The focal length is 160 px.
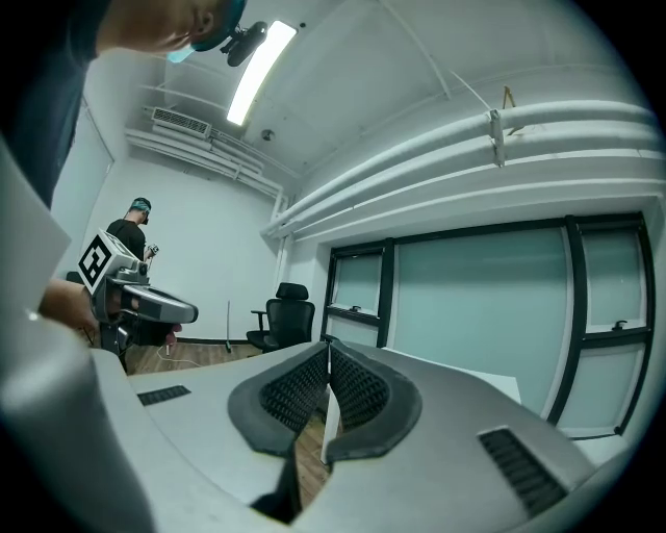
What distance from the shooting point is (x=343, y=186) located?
1.229 m

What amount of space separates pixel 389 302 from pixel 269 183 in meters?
2.549

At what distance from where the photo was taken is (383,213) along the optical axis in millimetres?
1489

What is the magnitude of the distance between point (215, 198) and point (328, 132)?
206.1 cm

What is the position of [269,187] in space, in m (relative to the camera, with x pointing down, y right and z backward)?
(-1.323, -1.110, -2.467)

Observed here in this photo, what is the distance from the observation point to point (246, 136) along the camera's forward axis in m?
1.886

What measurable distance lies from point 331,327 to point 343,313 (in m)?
0.359

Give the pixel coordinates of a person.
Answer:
(133, 234)

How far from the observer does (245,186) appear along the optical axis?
247.3cm

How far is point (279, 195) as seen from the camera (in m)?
2.501

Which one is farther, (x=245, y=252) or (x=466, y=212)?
(x=245, y=252)

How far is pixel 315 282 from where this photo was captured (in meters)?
2.136

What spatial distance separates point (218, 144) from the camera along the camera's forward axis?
5.583 ft

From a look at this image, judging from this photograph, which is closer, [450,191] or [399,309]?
[450,191]

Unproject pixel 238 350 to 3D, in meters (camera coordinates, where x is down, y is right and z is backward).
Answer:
(1.349, -1.473, -2.069)

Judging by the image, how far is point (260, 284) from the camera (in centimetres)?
261.2

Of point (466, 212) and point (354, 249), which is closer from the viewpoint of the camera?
point (466, 212)

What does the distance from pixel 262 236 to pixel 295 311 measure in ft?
5.698
